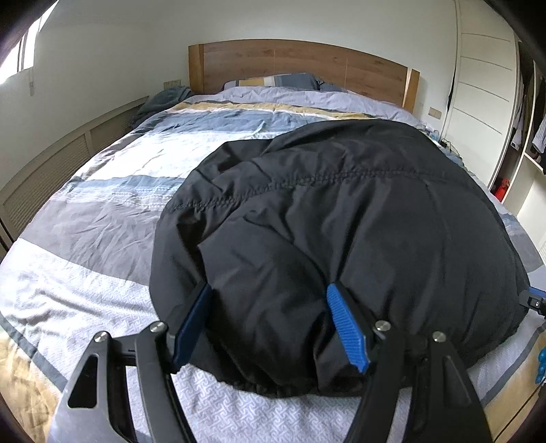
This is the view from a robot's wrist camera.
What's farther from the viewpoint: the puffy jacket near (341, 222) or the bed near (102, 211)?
The bed, I'd say.
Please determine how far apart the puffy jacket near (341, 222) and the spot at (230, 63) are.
roughly 167.5 centimetres
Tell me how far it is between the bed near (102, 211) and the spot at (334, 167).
Estimated: 40.9 centimetres.
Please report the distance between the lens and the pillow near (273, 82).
Somewhere near 121.7 centimetres.
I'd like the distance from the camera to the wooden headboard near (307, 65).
Roughly 118.8 centimetres.
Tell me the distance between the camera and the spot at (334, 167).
Somewhere near 16.5 centimetres.
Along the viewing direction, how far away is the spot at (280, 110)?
94.4 centimetres or so.
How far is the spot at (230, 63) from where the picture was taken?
Around 119.3 centimetres.
